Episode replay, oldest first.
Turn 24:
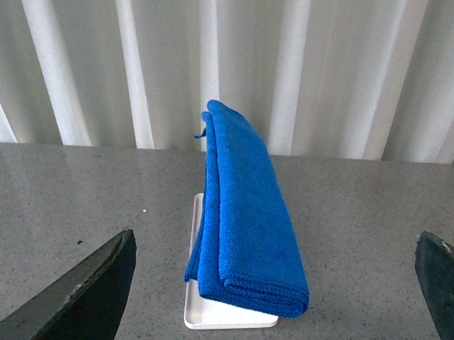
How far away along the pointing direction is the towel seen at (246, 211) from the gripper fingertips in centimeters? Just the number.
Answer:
18.9
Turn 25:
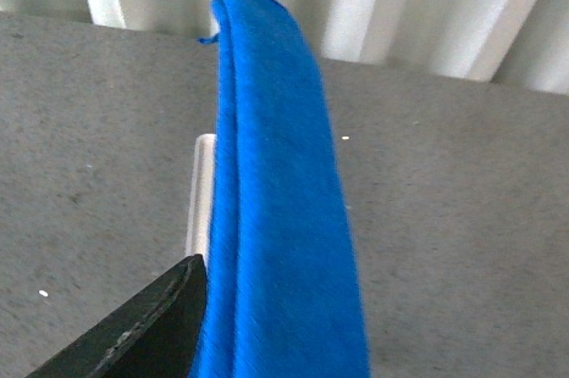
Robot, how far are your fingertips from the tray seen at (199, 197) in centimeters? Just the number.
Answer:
38.2
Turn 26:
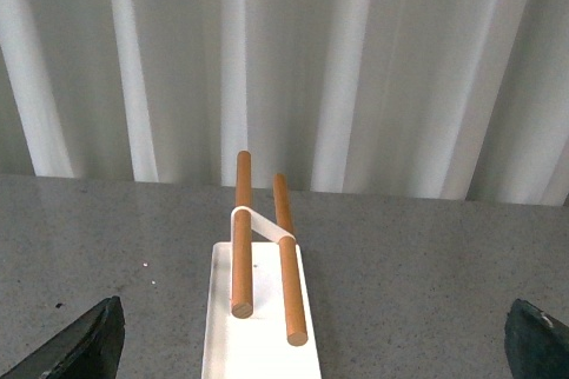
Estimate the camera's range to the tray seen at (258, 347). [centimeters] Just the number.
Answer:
46.0
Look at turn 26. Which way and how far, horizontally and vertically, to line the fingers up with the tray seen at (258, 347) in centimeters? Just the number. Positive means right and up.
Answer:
[-1.7, -27.0]
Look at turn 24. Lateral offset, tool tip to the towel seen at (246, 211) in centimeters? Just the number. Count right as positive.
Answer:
-0.4
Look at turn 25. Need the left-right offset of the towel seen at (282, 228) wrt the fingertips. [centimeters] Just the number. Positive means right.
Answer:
-5.1
